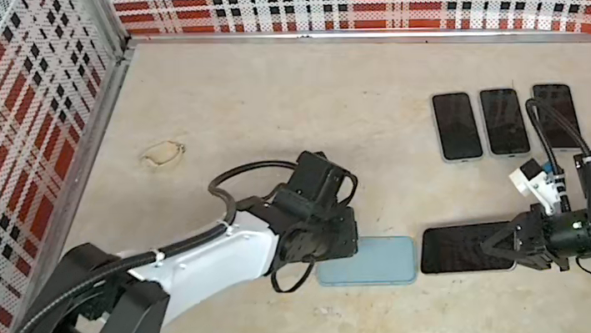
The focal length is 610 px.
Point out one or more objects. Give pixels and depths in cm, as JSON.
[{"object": "blue case", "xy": [459, 139], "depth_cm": 107.1}, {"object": "black phone", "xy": [507, 133], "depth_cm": 106.7}]
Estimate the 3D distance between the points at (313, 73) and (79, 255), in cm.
72.4
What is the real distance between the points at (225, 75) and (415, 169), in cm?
42.6
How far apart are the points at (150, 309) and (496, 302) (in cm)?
57.7
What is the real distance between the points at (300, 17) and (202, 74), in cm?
22.9
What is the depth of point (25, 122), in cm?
97.0
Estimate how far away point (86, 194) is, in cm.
102.2
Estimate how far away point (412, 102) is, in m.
1.13
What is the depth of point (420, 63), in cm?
121.4
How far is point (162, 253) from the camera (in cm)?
50.4
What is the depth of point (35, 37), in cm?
99.4
